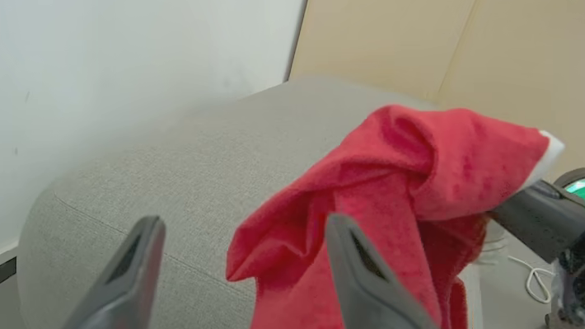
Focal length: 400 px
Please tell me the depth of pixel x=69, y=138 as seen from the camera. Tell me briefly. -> 0.738m from the camera.
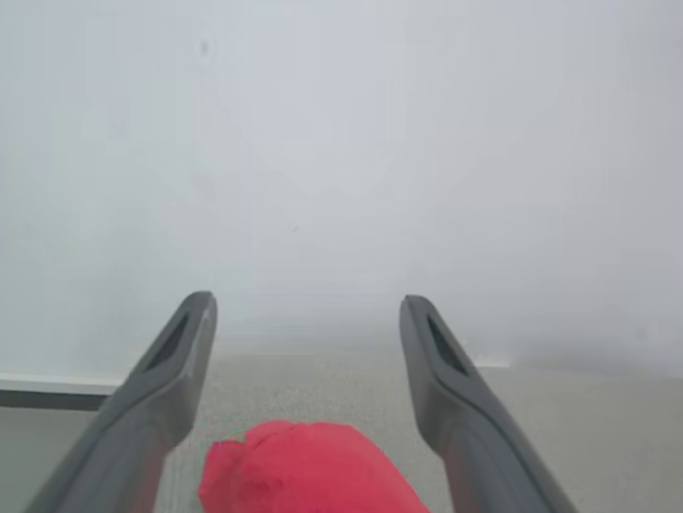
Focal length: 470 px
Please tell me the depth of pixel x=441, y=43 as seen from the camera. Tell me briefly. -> 0.555m from the camera.
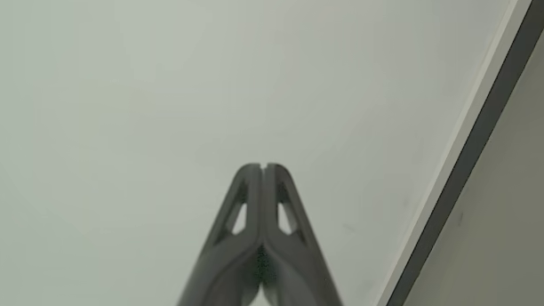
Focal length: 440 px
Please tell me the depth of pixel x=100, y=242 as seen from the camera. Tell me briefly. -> 0.845m from the camera.
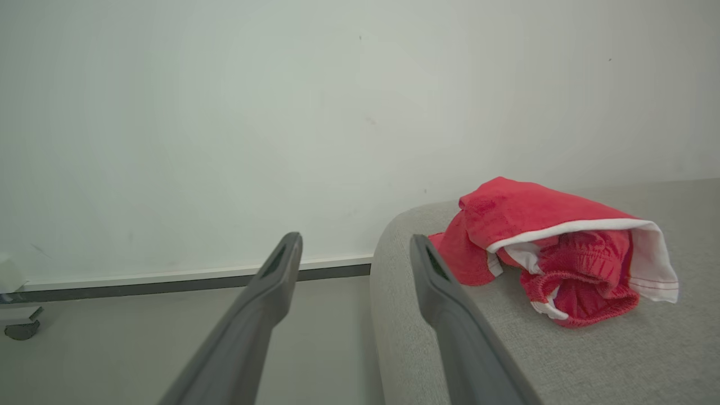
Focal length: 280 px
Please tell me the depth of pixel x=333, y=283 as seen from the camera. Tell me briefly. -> 0.794m from the camera.
